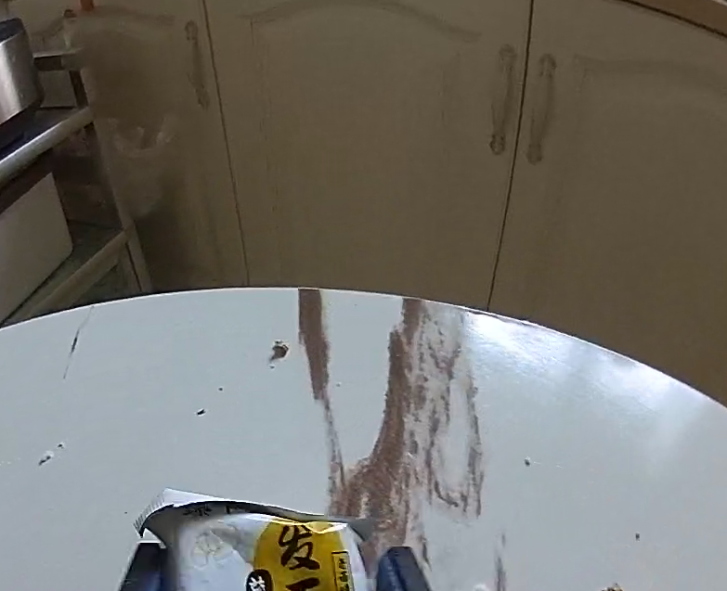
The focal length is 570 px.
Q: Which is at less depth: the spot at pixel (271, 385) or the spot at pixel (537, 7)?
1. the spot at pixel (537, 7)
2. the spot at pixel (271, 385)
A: 2.
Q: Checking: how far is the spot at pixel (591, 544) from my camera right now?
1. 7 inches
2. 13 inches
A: 1.
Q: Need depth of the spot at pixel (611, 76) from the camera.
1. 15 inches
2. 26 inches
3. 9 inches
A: 2.
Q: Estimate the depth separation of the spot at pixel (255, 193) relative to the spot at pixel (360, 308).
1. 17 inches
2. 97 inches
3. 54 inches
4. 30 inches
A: 4.
